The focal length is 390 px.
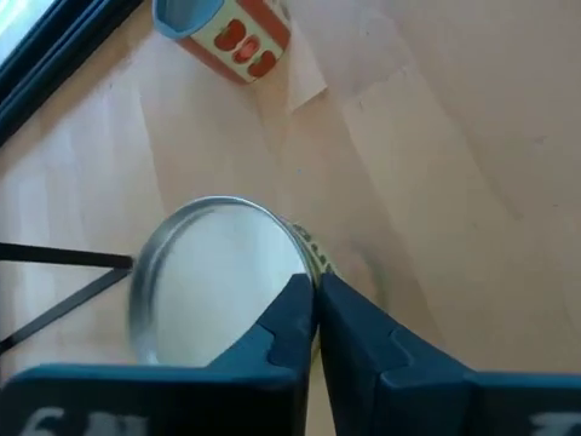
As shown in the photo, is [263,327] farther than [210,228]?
No

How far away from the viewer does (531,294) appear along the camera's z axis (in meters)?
0.161

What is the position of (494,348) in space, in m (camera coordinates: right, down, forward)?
(0.085, 0.054, 0.165)

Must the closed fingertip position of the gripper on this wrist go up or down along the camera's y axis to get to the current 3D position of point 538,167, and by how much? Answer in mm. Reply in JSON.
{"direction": "up", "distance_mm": 41}

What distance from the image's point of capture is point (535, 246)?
0.537ft

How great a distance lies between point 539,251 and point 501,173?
0.036 metres

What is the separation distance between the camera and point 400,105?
20.4 centimetres

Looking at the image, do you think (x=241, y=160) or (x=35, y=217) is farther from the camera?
(x=35, y=217)

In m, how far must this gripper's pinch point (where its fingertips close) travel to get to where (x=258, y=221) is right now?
0.029

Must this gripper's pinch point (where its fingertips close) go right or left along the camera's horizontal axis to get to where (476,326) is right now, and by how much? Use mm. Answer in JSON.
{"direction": "right", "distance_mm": 74}

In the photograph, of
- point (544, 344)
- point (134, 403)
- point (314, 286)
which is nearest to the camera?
point (134, 403)

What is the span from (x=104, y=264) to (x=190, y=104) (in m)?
0.130

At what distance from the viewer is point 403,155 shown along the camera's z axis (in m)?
0.199

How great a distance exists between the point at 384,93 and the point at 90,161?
264 mm

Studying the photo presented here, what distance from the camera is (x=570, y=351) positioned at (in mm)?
152

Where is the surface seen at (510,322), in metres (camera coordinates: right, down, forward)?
(0.090, 0.043, 0.164)

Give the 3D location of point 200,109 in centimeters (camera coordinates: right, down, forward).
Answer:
(-6.5, -7.8, 28.0)

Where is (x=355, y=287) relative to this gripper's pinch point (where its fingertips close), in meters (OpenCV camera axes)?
(0.027, 0.015, 0.090)

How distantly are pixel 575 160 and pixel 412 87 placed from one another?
8.0cm

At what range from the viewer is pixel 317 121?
0.228 metres

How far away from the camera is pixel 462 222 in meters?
0.180

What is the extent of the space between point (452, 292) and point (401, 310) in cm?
2.4

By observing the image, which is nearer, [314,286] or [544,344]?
[314,286]

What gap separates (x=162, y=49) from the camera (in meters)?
0.315

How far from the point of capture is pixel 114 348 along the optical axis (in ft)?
0.933

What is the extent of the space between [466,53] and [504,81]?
0.024m

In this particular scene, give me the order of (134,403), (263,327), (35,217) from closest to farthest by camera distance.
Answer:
(134,403) < (263,327) < (35,217)
